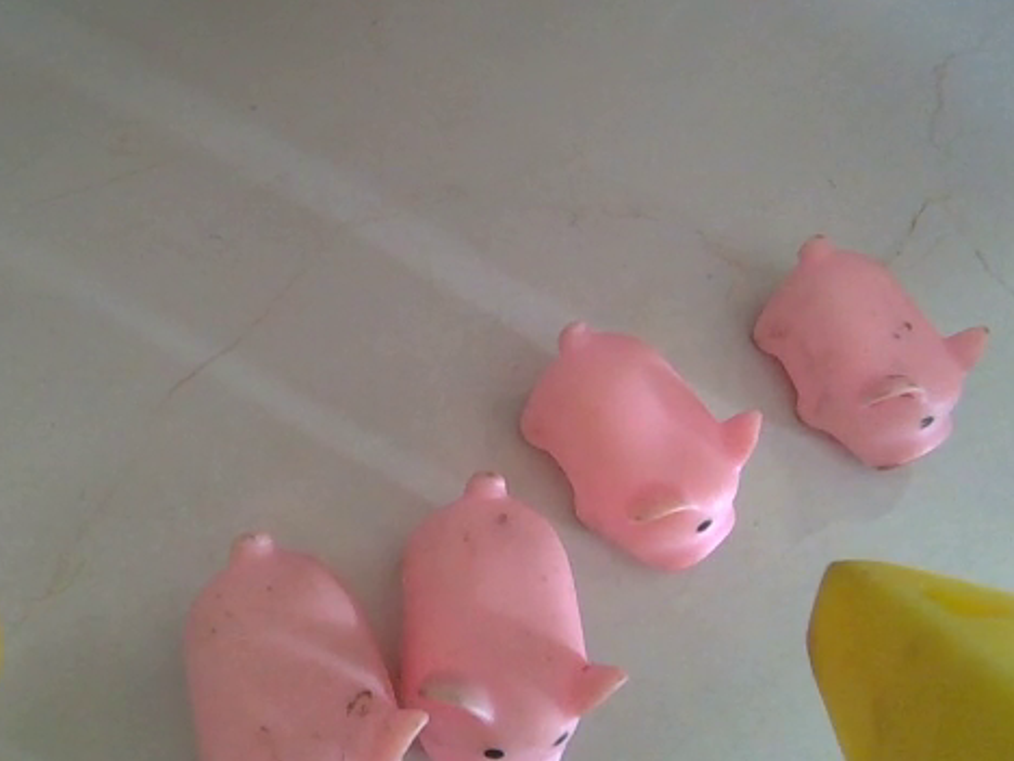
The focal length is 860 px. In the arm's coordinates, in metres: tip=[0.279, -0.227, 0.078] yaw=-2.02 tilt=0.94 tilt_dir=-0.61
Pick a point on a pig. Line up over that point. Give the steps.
Pig: pixel (302, 725)
Where the gripper would land: (342, 641)
Gap right in the picture ≈ -0.006 m
Gap up in the picture ≈ -0.012 m
Picture right, in the arm's axes = (cos(yaw), sin(yaw)) = (cos(-2.02), sin(-2.02)) = (-0.434, -0.901)
Picture up, in the arm's axes = (-sin(yaw), cos(yaw)) = (0.901, -0.434)
Move = gap right · picture right + gap up · picture up = -0.006 · (-0.434, -0.901) + (-0.012) · (0.901, -0.434) = (-0.008, 0.011) m
New position = tip + move = (0.279, -0.227) + (-0.008, 0.011) = (0.271, -0.216) m
Length of the move = √((-0.008)² + 0.011²) = 0.014 m
Lined up before the move (within 0.02 m)? 0.014 < 0.02, so yes
